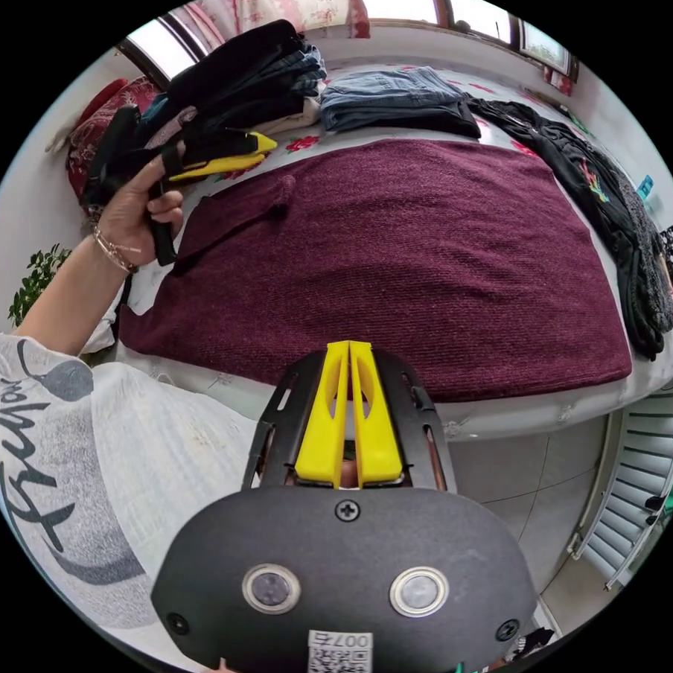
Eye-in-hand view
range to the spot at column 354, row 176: 0.302 meters
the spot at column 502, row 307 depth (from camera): 0.208 meters
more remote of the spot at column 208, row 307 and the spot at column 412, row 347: the spot at column 208, row 307
